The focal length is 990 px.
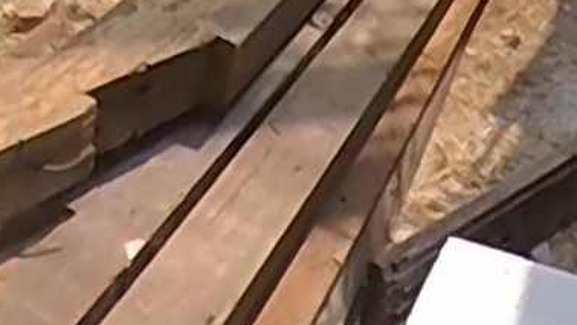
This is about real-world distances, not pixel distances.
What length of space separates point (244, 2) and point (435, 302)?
12.24 inches

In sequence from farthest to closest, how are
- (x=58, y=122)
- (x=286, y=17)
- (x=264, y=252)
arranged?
(x=286, y=17)
(x=264, y=252)
(x=58, y=122)

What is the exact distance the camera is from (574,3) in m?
1.805

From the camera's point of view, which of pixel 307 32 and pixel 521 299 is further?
pixel 307 32

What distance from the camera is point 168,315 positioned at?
2.341 ft

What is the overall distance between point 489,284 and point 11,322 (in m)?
0.391

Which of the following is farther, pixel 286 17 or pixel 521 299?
pixel 286 17

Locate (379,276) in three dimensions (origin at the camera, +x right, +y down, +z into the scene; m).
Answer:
(0.103, 0.129, 1.110)

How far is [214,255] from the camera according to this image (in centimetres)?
77.1

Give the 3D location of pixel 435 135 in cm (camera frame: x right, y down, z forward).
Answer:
(22.3, -4.2, 149.0)

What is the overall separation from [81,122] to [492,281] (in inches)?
14.48

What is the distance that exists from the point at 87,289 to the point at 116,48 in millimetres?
189

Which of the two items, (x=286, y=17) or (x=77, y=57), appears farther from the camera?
(x=286, y=17)

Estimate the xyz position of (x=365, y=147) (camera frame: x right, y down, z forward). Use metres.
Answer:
(0.086, -0.017, 1.100)

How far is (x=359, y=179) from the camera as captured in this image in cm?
106.3

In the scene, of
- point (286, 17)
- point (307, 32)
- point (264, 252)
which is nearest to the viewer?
point (264, 252)

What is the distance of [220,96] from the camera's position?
851 millimetres

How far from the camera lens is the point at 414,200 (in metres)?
1.377

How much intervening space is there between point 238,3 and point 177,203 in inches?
7.55

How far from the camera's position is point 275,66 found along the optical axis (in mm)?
964

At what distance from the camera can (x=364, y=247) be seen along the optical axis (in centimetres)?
111.6

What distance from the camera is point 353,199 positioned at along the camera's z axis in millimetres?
1039

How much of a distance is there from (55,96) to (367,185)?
44.1 cm
